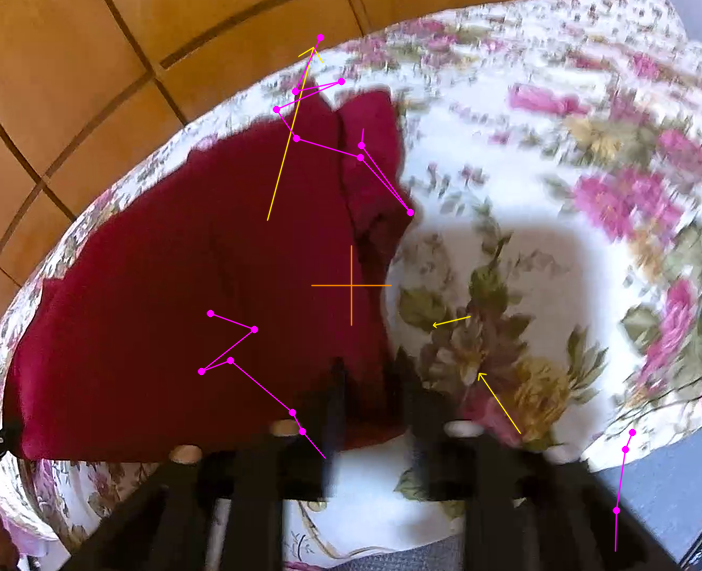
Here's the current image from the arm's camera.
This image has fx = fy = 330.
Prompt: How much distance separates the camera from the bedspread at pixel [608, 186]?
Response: 12.8 cm

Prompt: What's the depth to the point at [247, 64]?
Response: 47.3 cm

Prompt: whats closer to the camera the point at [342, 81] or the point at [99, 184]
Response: the point at [342, 81]

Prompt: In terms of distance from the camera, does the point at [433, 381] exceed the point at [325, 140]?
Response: no

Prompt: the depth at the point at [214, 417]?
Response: 12.8 cm

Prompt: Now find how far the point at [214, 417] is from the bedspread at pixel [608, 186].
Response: 22.7 cm

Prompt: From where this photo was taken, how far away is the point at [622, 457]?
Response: 9.1 cm

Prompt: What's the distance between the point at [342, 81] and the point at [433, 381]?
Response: 34.7 cm

